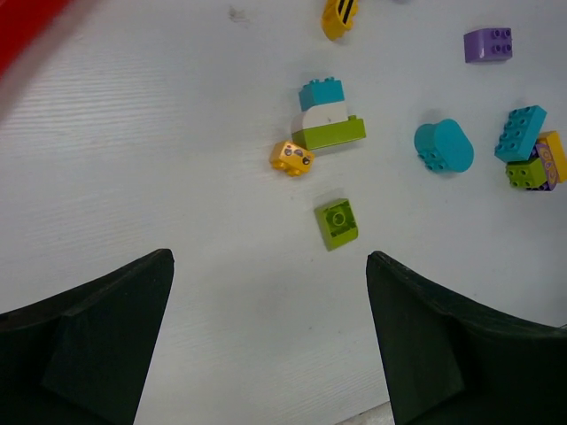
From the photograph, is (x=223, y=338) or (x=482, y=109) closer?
(x=223, y=338)

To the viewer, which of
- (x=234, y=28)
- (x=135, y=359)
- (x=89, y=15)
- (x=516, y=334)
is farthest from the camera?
(x=234, y=28)

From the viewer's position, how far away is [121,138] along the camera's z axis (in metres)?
0.295

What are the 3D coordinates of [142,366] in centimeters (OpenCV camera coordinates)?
(-4.7, 5.1, 11.8)

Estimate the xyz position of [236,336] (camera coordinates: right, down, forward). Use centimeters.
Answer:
(-4.2, 11.6, 34.1)

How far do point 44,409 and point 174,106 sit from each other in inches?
10.87

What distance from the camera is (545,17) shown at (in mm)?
433

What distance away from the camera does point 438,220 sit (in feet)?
1.336

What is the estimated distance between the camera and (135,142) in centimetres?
29.9

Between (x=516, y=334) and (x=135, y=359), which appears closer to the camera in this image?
(x=516, y=334)

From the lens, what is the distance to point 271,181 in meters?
0.340

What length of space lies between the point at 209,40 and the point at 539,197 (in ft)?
1.496

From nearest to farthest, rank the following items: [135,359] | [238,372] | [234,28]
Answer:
[135,359] < [234,28] < [238,372]

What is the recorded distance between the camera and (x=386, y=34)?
0.366m

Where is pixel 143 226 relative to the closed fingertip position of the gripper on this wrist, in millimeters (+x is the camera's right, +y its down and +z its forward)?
(-115, -10, 157)

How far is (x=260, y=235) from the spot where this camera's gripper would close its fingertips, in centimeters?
19.1

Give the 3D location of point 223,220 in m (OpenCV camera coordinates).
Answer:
(-0.053, 0.002, 0.328)

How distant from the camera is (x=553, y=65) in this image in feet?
1.457

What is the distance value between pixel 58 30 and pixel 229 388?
13.81 inches

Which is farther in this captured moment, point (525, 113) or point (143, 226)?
point (525, 113)

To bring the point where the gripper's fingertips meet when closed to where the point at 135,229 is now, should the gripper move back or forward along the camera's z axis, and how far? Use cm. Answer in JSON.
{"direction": "forward", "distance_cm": 15.5}

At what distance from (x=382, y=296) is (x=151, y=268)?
0.276 feet

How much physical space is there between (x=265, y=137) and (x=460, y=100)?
244 mm

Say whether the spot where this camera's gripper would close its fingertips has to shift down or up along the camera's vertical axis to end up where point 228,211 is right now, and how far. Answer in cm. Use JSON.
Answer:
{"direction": "up", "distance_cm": 2.4}

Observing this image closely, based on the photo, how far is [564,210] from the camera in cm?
47.4

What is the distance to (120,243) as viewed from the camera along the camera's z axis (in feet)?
0.989
